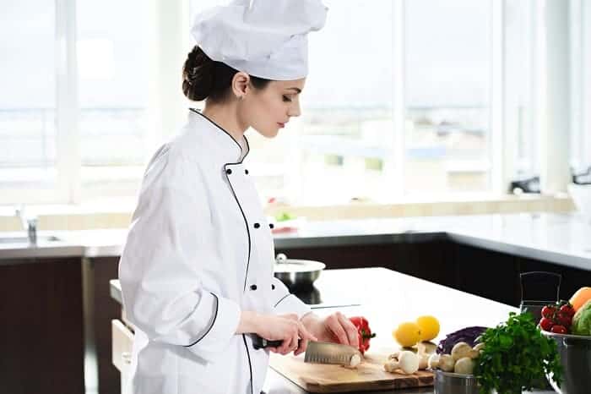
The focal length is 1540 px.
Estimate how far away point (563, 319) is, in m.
3.708
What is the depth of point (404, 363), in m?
4.063
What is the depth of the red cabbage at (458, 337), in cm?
373.7
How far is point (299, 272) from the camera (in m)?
5.609
